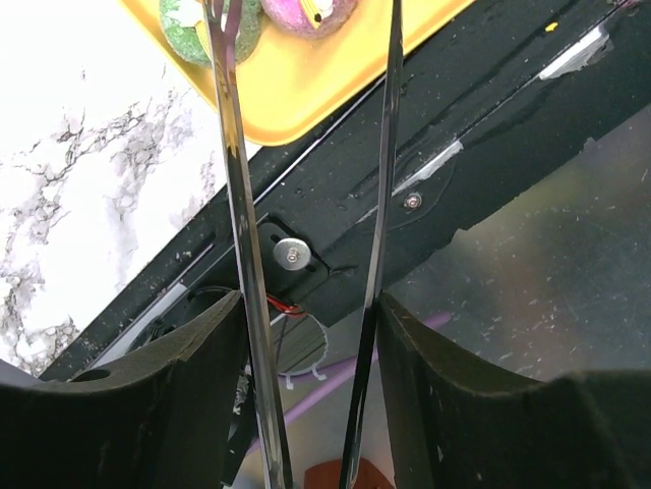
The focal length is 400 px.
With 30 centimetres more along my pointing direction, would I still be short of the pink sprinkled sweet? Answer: no
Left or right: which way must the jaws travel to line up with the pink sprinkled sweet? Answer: left
